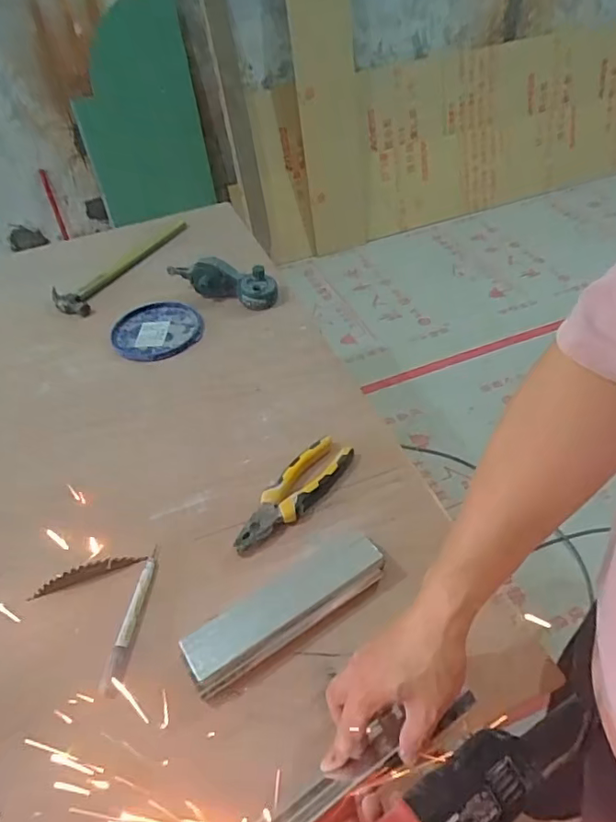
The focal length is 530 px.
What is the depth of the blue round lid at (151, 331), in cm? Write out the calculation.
Edge pixels: (112, 346), (201, 317)
Real size across the view ≈ 16.3 cm
Size in pixels = √((201 - 112)² + (346 - 317)²) = 94 px
Depth = focal length · real size / size in pixels = 530 · 16.3 / 94 = 91.9 cm
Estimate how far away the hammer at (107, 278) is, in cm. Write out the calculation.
Edge pixels: (51, 297), (187, 227)
Real size across the view ≈ 30.9 cm
Size in pixels = √((187 - 51)² + (297 - 227)²) = 153 px
Depth = focal length · real size / size in pixels = 530 · 30.9 / 153 = 107.0 cm
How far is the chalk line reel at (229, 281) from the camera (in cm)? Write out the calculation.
Edge pixels: (167, 271), (278, 290)
Real size across the view ≈ 20.5 cm
Size in pixels = √((278 - 167)² + (290 - 271)²) = 113 px
Depth = focal length · real size / size in pixels = 530 · 20.5 / 113 = 96.2 cm
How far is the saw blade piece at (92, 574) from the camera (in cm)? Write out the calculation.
Edge pixels: (29, 598), (147, 557)
Real size across the view ≈ 14.1 cm
Size in pixels = √((147 - 29)² + (598 - 557)²) = 125 px
Depth = focal length · real size / size in pixels = 530 · 14.1 / 125 = 59.8 cm
